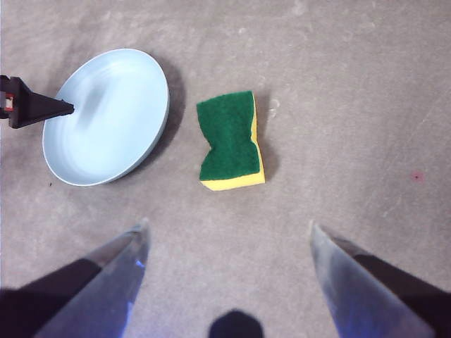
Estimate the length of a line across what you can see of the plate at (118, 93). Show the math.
Real size ≈ 19.4 cm
Opposite edges: (52, 172), (158, 66)
Size in the image = sqrt((158 - 52)^2 + (172 - 66)^2) = 150 px
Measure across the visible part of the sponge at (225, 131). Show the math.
Real size ≈ 10.4 cm
Opposite edges: (221, 95), (233, 187)
Size in the image = sqrt((233 - 221)^2 + (187 - 95)^2) = 93 px
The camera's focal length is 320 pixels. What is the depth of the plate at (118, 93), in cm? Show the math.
Distance from the camera = focal length * real size / size in the image = 320 * 19.4 / 150 = 41.4 cm
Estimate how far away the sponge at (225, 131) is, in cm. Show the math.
Distance from the camera = focal length * real size / size in the image = 320 * 10.4 / 93 = 35.8 cm
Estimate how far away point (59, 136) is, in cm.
44.8
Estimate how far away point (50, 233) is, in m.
0.426
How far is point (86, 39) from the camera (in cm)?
52.9
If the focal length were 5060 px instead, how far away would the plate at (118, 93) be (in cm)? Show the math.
Distance from the camera = focal length * real size / size in the image = 5060 * 19.4 / 150 = 654.4 cm
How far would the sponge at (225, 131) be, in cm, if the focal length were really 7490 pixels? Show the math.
Distance from the camera = focal length * real size / size in the image = 7490 * 10.4 / 93 = 837.6 cm
